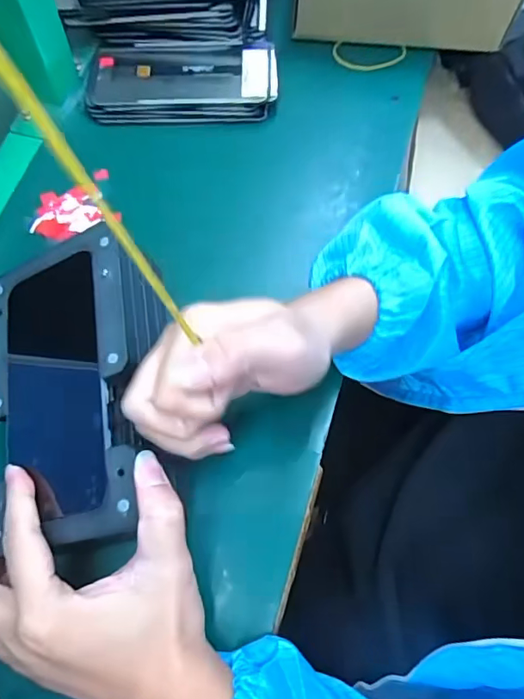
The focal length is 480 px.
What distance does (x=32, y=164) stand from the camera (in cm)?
42.9

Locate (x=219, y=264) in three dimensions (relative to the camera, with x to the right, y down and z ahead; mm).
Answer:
(-38, -66, 416)

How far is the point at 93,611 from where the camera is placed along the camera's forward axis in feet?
0.701

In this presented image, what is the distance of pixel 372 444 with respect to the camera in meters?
0.447

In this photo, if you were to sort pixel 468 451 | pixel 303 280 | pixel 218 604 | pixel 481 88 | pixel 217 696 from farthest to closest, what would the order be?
pixel 481 88 > pixel 303 280 > pixel 468 451 > pixel 218 604 > pixel 217 696

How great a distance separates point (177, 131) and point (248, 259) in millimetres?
145

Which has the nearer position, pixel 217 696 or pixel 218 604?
pixel 217 696

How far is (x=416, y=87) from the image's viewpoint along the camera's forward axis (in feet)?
1.596

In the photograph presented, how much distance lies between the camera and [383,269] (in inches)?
12.36

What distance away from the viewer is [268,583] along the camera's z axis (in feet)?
1.000

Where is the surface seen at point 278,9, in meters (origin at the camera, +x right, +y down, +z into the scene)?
(0.011, -0.328, 0.529)

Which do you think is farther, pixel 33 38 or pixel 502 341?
pixel 33 38

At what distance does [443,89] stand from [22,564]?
60.0 centimetres

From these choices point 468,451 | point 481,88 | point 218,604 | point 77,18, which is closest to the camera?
point 218,604

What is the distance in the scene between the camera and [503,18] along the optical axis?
47.9cm

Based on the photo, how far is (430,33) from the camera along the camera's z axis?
495mm

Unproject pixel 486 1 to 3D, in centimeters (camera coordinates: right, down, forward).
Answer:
(18.6, -28.6, 46.8)

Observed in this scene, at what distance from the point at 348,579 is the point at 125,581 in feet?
0.853

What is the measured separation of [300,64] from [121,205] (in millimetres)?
225

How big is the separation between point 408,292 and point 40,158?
13.20 inches

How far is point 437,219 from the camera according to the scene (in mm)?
326

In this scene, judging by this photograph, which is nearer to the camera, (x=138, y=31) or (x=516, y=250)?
(x=516, y=250)

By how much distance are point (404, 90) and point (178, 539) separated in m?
0.448
